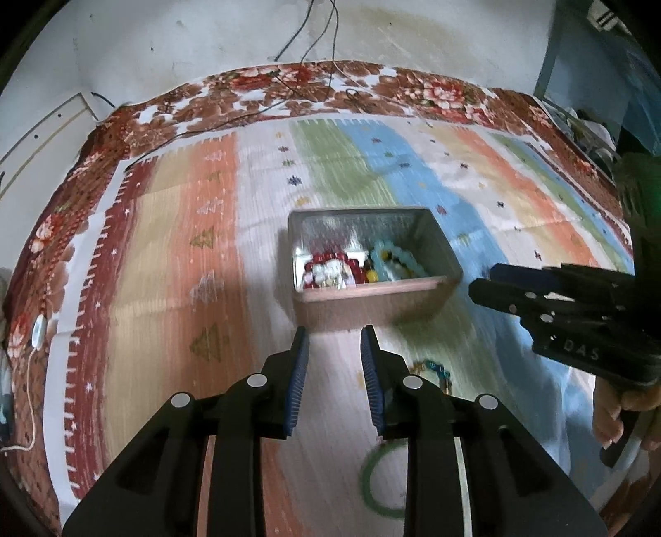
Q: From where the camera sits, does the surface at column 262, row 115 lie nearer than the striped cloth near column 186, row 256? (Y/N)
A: N.
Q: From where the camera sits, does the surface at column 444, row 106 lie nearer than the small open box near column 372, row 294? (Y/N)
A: N.
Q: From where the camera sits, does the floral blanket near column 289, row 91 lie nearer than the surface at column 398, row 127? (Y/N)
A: N.
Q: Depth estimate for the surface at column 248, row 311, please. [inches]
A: 9 in.
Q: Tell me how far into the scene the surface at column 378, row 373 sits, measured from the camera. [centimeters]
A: 8 cm.
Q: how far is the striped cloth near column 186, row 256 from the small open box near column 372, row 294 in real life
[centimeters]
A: 23 cm.
